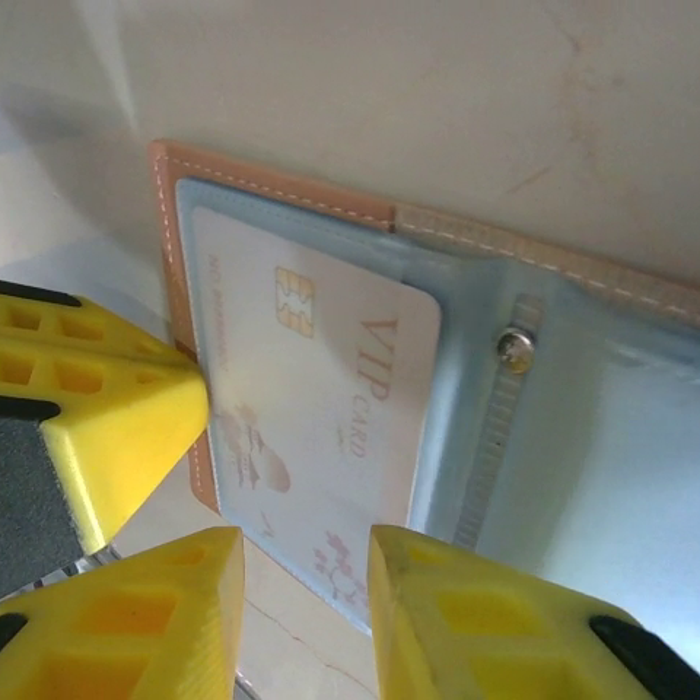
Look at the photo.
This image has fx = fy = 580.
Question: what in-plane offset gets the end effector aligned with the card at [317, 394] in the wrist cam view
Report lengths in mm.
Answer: 2 mm to the right and 18 mm up.

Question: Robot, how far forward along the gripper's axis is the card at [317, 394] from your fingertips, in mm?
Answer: Approximately 21 mm.

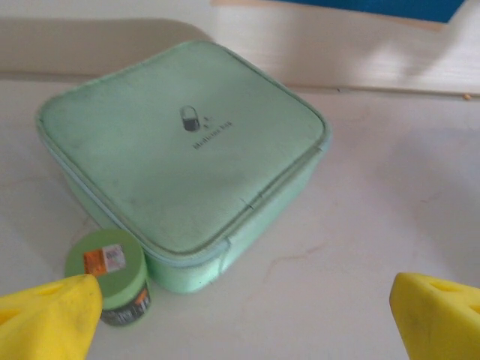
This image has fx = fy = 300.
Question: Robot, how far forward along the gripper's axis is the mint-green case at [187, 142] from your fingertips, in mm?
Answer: Approximately 203 mm.

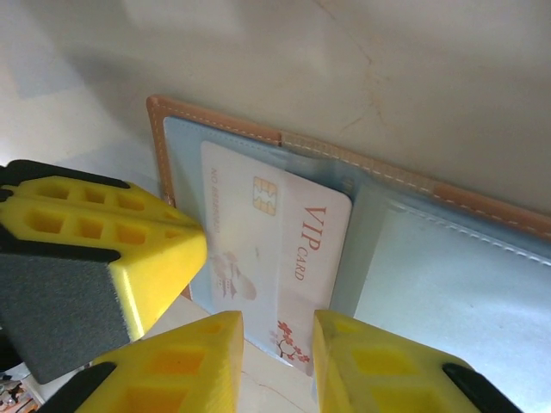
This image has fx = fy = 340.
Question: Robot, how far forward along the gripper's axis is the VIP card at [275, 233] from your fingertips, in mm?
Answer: Approximately 24 mm.

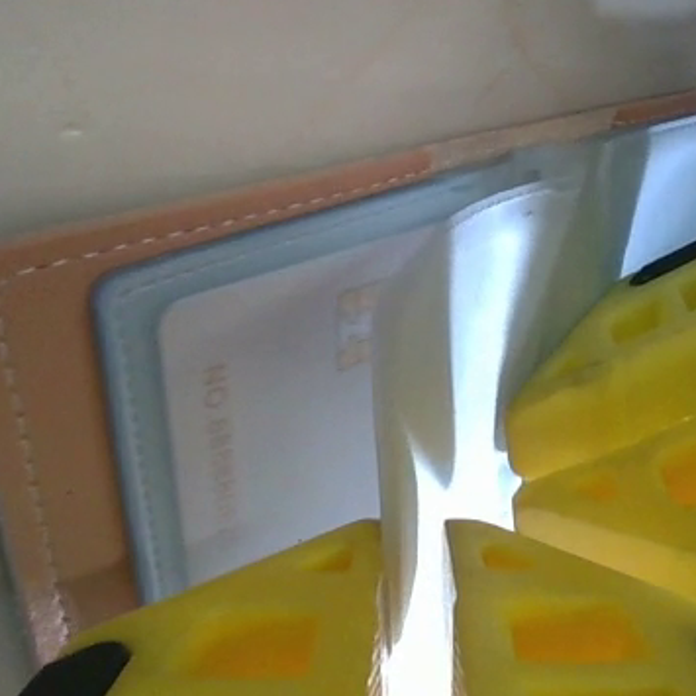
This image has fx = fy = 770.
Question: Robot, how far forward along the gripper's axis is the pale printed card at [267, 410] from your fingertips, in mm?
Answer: Approximately 11 mm.

